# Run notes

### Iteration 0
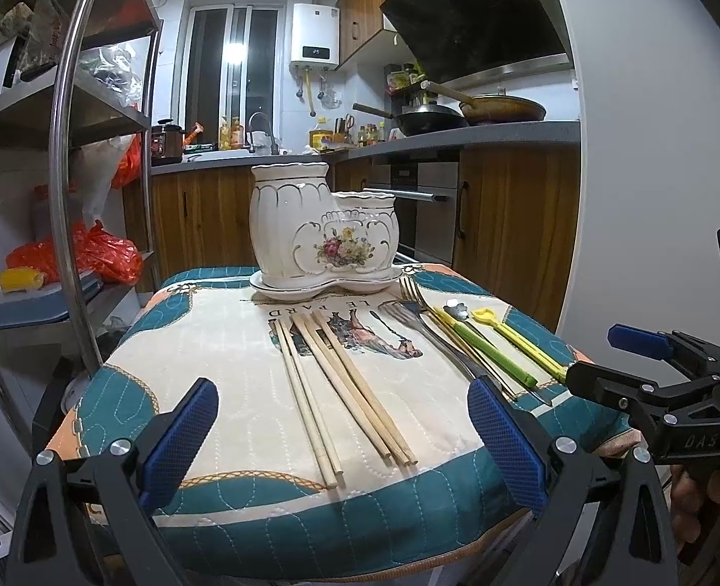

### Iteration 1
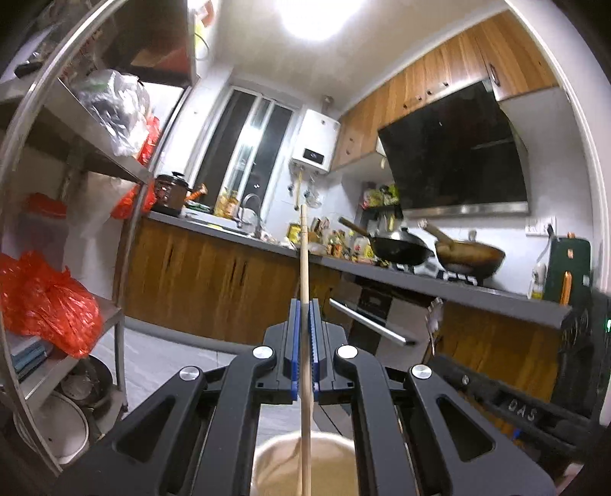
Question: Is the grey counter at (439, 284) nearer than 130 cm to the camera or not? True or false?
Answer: true

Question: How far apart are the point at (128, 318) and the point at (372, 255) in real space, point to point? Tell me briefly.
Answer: Approximately 171.2 cm.

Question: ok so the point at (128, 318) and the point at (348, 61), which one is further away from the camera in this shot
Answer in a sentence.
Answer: It's the point at (348, 61).

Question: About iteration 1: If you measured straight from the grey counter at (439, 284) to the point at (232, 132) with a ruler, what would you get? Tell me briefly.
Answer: About 213.2 cm apart.

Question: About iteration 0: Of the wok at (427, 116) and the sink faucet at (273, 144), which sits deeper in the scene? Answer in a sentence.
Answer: The sink faucet is farther.

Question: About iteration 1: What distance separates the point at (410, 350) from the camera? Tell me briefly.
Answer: Roughly 59.0 cm.

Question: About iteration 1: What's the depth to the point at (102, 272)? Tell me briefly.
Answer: 94.5 cm, roughly.

